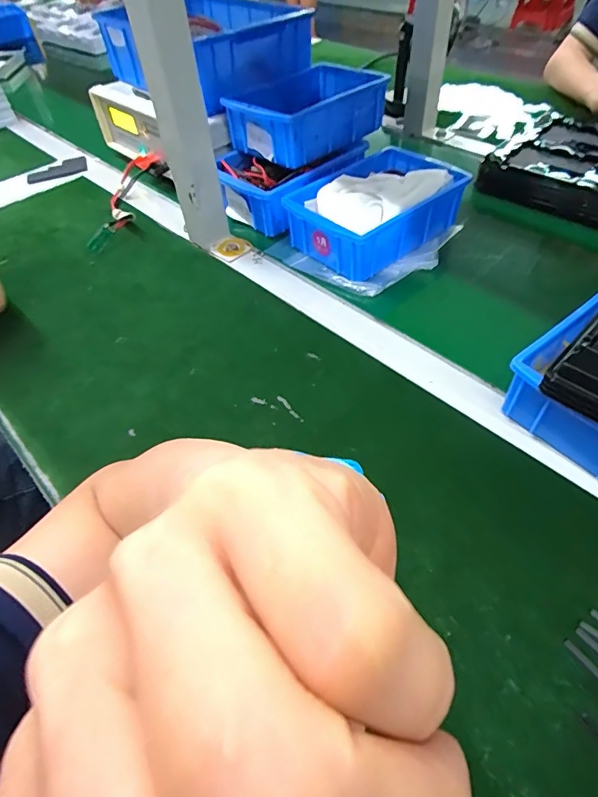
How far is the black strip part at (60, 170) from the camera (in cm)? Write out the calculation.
Edges: (26, 179), (87, 163)
True size: about 10.5 cm
Size in pixels = sqrt((87 - 26)^2 + (179 - 163)^2) = 63 px
Focal length: about 450 px
Depth = focal length * true size / size in pixels = 450 * 10.5 / 63 = 75.0 cm
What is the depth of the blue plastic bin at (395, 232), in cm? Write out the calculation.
Edges: (298, 250), (465, 172)
True size: about 23.0 cm
Size in pixels = sqrt((465 - 298)^2 + (250 - 172)^2) = 184 px
Depth = focal length * true size / size in pixels = 450 * 23.0 / 184 = 56.2 cm
